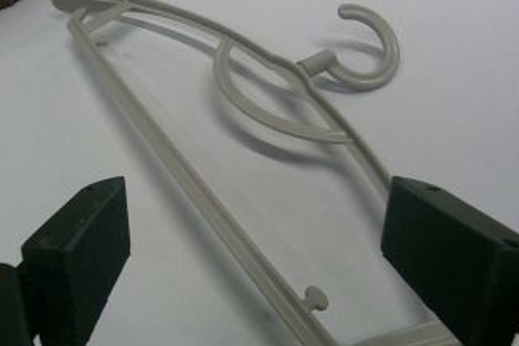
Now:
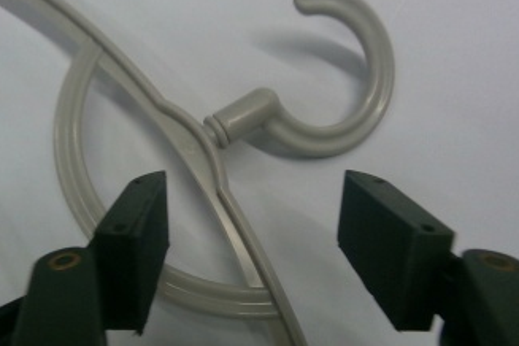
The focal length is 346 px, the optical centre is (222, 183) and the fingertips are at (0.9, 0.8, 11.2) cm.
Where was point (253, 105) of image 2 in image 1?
[323, 57]
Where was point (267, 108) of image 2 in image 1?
[331, 59]
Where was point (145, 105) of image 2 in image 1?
[261, 61]
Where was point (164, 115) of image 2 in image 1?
[272, 63]
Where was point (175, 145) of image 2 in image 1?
[278, 84]
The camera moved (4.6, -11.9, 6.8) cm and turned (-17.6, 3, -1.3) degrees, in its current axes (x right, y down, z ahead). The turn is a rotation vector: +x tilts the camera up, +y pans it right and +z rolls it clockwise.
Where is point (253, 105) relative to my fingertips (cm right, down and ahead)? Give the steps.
Match in image 1: (323, 57)
Lens distortion: small
Without the rotation = (323, 57) rotated by (17.6, -3, 1.3) degrees = (325, -77)
Parallax in y = -77 - 105 = -182 px
Pixels from centre = -77 - 183 = -260 px
Depth = (focal length × move down - pixels from centre × move ahead) / parallax = (346 × (-11.9) - (-260) × 6.8) / (-182) = (-4117.4 - (-1768)) / (-182) = -2349.4 / (-182) = 12.9 cm
Right of the camera = (x - centre x) × depth / focal length = (253 - 222) × 12.9 / 346 = 1.2 cm
Down from the camera = (y - centre y) × depth / focal length = (105 - 183) × 12.9 / 346 = -2.9 cm
From the fingertips = (right, down, depth) - fingertips = (1.2, -2.9, 12.9) - (0.9, 0.8, 11.2) = (0.3, -3.7, 1.7) cm
Between the fingers? no
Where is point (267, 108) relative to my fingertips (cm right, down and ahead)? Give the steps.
Match in image 1: (331, 59)
Lens distortion: small
Without the rotation = (331, 59) rotated by (17.6, -3, 1.3) degrees = (333, -74)
Parallax in y = -74 - 108 = -182 px
Pixels from centre = -74 - 183 = -257 px
Depth = (focal length × move down - pixels from centre × move ahead) / parallax = (346 × (-11.9) - (-257) × 6.8) / (-182) = (-4117.4 - (-1747.6)) / (-182) = -2369.8 / (-182) = 13.0 cm
Right of the camera = (x - centre x) × depth / focal length = (267 - 222) × 13.0 / 346 = 1.7 cm
Down from the camera = (y - centre y) × depth / focal length = (108 - 183) × 13.0 / 346 = -2.8 cm
From the fingertips = (right, down, depth) - fingertips = (1.7, -2.8, 13.0) - (0.9, 0.8, 11.2) = (0.8, -3.6, 1.8) cm
Between the fingers? no
